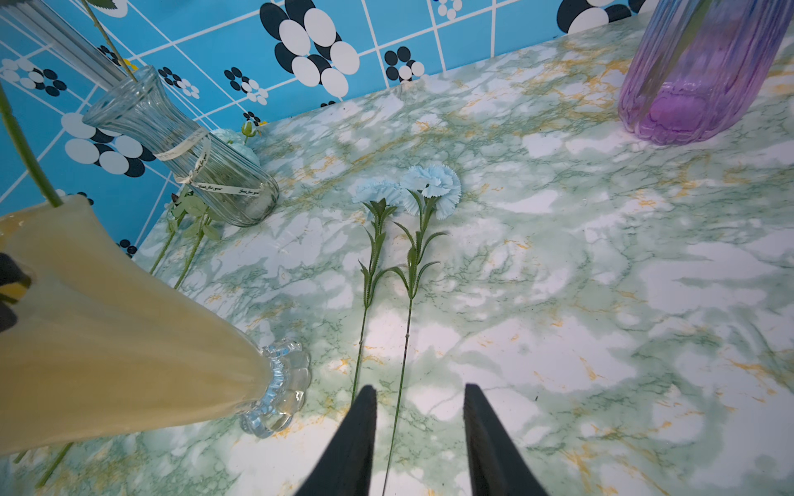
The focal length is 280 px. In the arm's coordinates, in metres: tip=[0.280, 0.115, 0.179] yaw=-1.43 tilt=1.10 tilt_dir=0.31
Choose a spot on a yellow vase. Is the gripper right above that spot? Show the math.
Yellow vase: at (120, 358)
Spot straight below the gripper: (479, 430)
Offset right in the image ≈ -0.179 m
Offset up in the image ≈ 0.026 m
Image right, in the arm's axes = (cos(yaw), sin(yaw)) = (cos(-1.43), sin(-1.43)) = (0.140, -0.990)
Image up, in the arm's axes = (-sin(yaw), cos(yaw)) = (0.990, 0.140)
Move = offset right · image right + offset up · image up = -0.179 · (0.140, -0.990) + 0.026 · (0.990, 0.140) = (0.001, 0.181) m
New position = tip + move = (0.280, 0.115) + (0.001, 0.181) = (0.281, 0.296) m
Distance to move = √(0.001² + 0.181²) = 0.181 m
Lined up (within 0.02 m)? 0.181 ≥ 0.02, so no
